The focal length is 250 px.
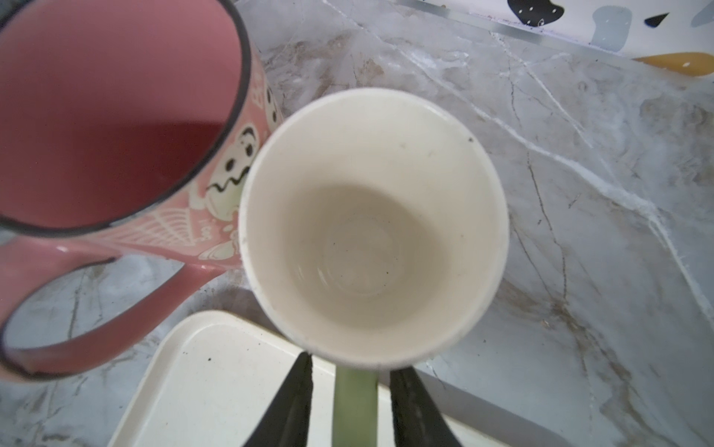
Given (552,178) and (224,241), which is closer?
(224,241)

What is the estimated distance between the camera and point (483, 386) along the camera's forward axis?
0.513 ft

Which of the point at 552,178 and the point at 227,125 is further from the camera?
the point at 552,178

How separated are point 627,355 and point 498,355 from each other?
0.268 ft

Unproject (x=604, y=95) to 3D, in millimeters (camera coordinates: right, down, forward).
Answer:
(208, -97, 205)

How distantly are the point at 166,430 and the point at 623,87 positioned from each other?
0.407 meters

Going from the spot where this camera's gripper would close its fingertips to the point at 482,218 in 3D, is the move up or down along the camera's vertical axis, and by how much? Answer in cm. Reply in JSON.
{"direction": "up", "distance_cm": 5.1}

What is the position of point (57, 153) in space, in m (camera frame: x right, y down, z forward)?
(-0.102, -0.022, 0.087)

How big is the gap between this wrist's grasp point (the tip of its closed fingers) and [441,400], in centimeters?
9.8

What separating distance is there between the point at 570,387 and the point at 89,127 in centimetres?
27.8

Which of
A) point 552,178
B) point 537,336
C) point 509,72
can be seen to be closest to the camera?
point 537,336

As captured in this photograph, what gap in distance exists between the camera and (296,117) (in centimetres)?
8.4

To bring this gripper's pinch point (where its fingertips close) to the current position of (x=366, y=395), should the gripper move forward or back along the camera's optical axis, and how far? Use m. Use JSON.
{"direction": "back", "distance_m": 0.019}

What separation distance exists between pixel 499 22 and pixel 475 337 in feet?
0.900

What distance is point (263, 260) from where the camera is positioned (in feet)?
0.261

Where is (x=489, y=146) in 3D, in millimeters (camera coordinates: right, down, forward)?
(108, -54, 195)

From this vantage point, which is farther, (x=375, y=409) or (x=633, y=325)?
(x=633, y=325)

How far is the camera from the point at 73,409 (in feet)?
0.516

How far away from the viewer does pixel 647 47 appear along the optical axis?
0.742 feet

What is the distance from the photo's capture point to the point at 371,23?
0.745ft

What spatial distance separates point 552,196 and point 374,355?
19.1 centimetres

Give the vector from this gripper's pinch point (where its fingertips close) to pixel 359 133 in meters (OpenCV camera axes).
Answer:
(0.004, -0.082, 0.004)

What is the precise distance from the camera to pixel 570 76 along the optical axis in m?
0.210

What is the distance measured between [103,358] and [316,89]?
0.202 meters

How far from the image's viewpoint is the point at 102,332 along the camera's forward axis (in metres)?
0.102

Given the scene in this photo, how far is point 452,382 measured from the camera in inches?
6.18

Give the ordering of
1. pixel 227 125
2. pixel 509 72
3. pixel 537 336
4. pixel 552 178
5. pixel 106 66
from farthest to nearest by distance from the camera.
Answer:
pixel 509 72
pixel 552 178
pixel 537 336
pixel 106 66
pixel 227 125
